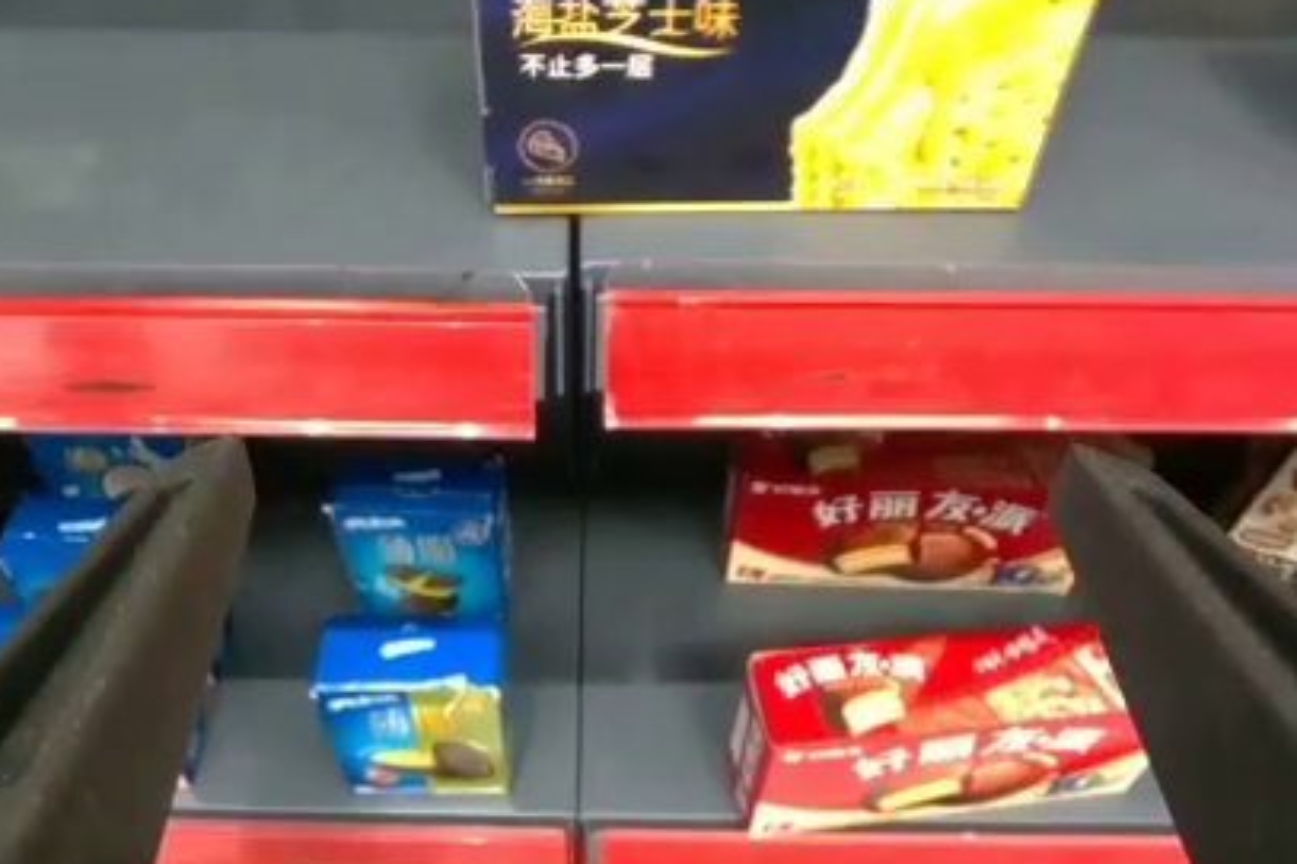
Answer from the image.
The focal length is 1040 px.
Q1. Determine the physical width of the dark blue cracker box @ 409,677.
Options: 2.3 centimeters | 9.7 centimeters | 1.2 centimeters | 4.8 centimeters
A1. 9.7 centimeters

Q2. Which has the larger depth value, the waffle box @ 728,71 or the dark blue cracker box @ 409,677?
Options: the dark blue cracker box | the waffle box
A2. the dark blue cracker box

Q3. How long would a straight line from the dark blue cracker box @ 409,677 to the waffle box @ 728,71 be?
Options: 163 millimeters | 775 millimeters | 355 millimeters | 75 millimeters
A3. 355 millimeters

